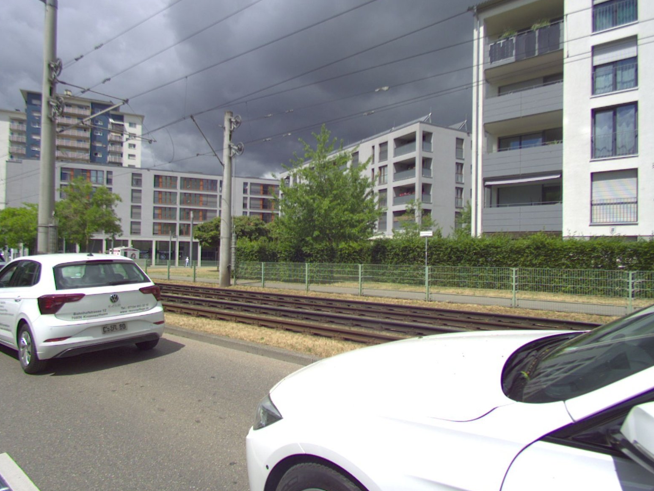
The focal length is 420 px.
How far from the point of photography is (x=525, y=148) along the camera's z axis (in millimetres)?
20912

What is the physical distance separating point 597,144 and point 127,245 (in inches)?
2775

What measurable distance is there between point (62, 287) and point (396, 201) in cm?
4658

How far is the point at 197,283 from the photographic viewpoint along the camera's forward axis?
21278mm

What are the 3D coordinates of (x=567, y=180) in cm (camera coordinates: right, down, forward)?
(1078, -283, 1977)

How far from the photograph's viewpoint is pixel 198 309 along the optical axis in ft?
34.8

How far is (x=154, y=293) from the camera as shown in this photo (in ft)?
19.0

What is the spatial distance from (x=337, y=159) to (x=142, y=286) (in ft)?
52.2

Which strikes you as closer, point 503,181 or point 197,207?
point 503,181

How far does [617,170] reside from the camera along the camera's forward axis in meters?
18.8

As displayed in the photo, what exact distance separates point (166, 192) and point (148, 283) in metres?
74.8

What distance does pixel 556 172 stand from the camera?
799 inches

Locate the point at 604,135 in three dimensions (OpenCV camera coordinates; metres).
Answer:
(12.02, -4.64, 19.15)

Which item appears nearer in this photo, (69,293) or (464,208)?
(69,293)

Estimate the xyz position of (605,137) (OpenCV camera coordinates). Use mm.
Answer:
(12078, -4590, 19217)

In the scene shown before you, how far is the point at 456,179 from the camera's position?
4999 centimetres

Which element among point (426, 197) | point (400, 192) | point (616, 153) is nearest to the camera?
point (616, 153)

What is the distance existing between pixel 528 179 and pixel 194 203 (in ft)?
217

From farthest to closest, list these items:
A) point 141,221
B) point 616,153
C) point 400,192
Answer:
point 141,221, point 400,192, point 616,153

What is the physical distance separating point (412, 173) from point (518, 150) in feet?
87.3

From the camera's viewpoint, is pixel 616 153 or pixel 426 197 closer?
pixel 616 153

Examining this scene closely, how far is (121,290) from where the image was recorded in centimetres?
530

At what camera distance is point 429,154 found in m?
47.4
